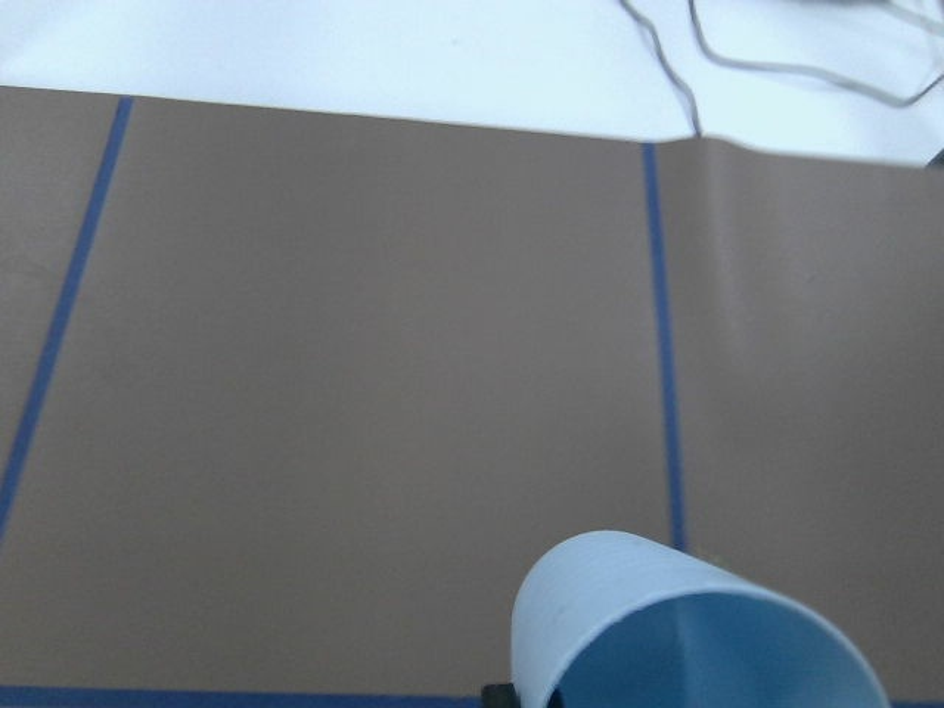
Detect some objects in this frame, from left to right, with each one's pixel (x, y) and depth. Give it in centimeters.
gray cable: [645, 22], 77.8 cm
gray cable: [876, 93], 78.5 cm

